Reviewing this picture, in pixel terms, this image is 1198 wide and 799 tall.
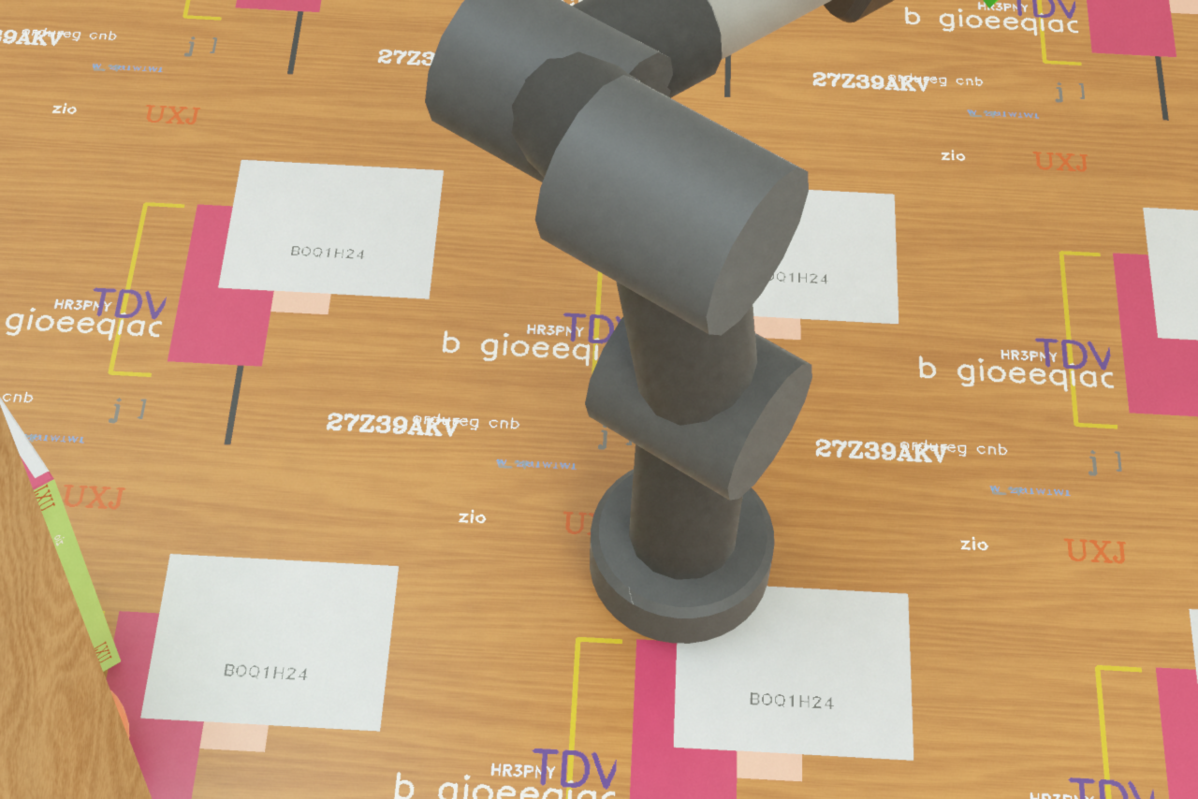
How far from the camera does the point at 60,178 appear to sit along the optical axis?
1219 mm

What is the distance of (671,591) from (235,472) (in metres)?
0.242

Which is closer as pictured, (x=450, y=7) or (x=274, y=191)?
(x=274, y=191)

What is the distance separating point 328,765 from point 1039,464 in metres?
0.401

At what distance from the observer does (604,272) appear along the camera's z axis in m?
0.794

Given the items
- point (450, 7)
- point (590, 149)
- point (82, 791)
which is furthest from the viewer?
point (450, 7)

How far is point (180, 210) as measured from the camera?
1.209 metres

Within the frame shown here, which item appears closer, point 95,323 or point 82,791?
point 82,791

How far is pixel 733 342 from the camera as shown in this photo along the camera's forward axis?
86.3 cm

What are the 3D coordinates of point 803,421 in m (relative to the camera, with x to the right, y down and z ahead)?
(0.109, 0.012, 1.141)

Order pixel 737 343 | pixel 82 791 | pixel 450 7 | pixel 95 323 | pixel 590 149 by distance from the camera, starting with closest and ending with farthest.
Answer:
pixel 82 791 → pixel 590 149 → pixel 737 343 → pixel 95 323 → pixel 450 7

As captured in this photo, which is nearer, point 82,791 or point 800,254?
point 82,791

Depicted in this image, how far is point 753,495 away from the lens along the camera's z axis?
3.529ft

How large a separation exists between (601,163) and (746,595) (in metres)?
0.340

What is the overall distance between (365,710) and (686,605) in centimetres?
16.4

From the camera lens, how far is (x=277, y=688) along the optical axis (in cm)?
104.9

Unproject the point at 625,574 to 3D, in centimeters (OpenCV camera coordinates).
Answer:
(1.3, 8.6, 104.8)

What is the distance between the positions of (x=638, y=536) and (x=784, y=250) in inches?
10.27

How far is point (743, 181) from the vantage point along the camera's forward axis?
0.758 m

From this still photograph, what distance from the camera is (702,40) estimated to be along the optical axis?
884 millimetres

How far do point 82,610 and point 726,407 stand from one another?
32.1 cm

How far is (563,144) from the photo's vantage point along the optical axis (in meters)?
0.773

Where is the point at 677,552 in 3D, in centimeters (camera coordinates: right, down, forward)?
(3.7, 7.3, 102.5)
